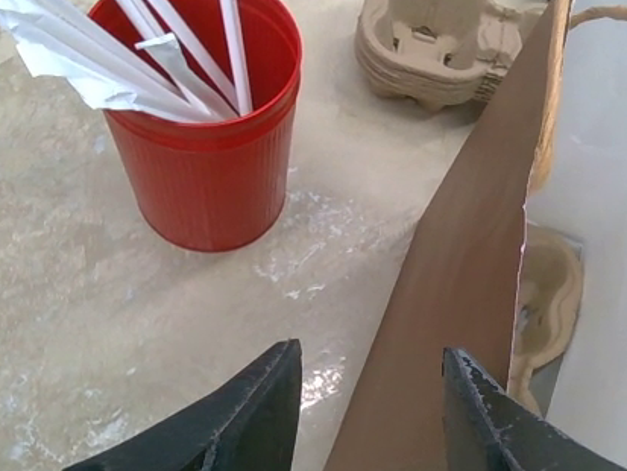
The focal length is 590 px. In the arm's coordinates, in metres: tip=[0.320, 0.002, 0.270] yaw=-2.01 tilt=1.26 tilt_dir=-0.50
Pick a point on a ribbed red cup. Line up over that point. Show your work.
Ribbed red cup: pixel (208, 181)
Spot straight below the gripper: (313, 460)
Offset right in the picture ≈ -0.071 m
Offset up in the picture ≈ 0.136 m
Picture right, in the arm's axes = (cos(yaw), sin(yaw)) = (cos(-2.01), sin(-2.01)) = (-0.425, -0.905)
Picture up, in the arm's axes = (-sin(yaw), cos(yaw)) = (0.905, -0.425)
Move = offset right × picture right + offset up × picture up = -0.071 × (-0.425, -0.905) + 0.136 × (0.905, -0.425) = (0.153, 0.006) m
New position = tip + move = (0.320, 0.002) + (0.153, 0.006) = (0.473, 0.008) m
Distance to move = √(0.153² + 0.006²) = 0.153 m
Already lined up (within 0.02 m)? 0.153 ≥ 0.02, so no
